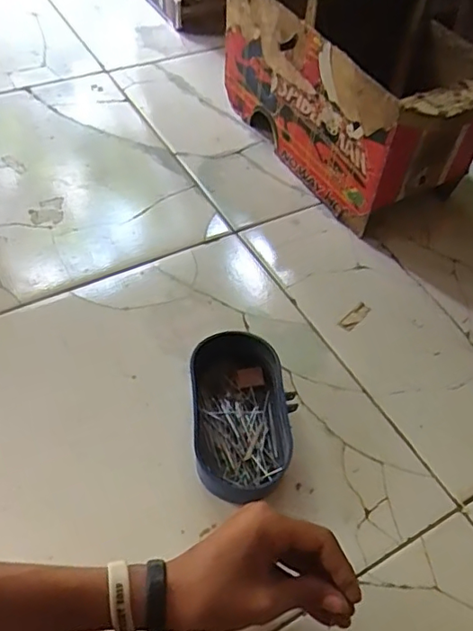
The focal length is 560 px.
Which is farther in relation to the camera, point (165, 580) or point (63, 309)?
point (63, 309)

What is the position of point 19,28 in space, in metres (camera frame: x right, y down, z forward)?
(-0.346, -0.456, 0.950)

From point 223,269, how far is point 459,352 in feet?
0.90

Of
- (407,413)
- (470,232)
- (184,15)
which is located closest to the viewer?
(407,413)

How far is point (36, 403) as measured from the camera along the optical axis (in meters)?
0.53

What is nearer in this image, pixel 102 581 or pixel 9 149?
pixel 102 581

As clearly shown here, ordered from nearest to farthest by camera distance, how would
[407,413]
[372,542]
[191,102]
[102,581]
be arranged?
1. [102,581]
2. [372,542]
3. [407,413]
4. [191,102]

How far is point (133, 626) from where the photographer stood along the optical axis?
13.77 inches

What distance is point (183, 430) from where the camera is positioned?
1.697 feet

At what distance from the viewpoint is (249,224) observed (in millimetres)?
700

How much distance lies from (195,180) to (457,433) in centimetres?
45.1

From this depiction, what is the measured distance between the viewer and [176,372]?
0.55 meters

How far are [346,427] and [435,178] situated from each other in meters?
0.34

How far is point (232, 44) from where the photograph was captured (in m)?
0.79

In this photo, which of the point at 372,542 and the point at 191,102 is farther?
the point at 191,102

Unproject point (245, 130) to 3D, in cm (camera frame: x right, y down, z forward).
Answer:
(1.3, -26.0, 81.5)

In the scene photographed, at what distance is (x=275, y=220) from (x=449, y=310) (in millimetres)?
236

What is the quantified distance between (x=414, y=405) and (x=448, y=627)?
0.661 ft

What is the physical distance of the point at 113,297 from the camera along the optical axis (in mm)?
606

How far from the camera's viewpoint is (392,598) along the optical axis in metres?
0.42

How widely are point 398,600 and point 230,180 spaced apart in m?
0.54

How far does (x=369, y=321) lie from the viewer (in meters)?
0.61

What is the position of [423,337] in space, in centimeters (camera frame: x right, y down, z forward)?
(20.2, 2.4, 59.7)
